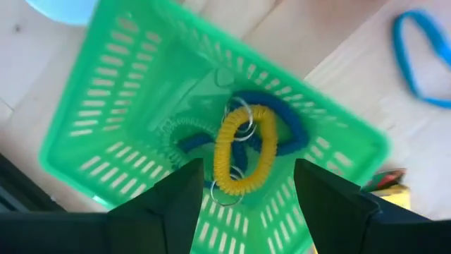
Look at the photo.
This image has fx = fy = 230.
Prompt: Alignment to the green basket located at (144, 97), two components please: lateral and vertical. Give it in meters.
Response: left 0.071 and up 0.020

Prompt: How far ahead of the fingertips is the green basket, measured along the gripper's pointing direction (meters)? Number only.
Response: 0.068

